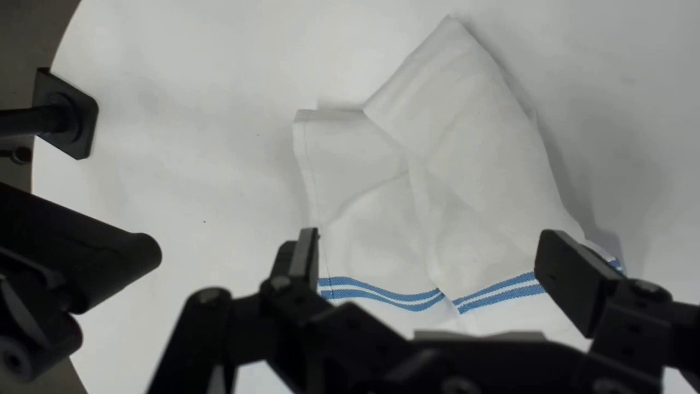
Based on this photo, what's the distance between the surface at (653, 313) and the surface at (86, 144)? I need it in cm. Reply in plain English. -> ~53.2 centimeters
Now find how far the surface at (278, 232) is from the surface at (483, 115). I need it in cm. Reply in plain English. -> The distance is about 24.3 centimeters.
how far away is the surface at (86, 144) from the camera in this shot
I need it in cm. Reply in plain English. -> Depth: 46.1 centimeters.
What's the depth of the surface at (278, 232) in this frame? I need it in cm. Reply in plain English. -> Roughly 42.2 centimeters.
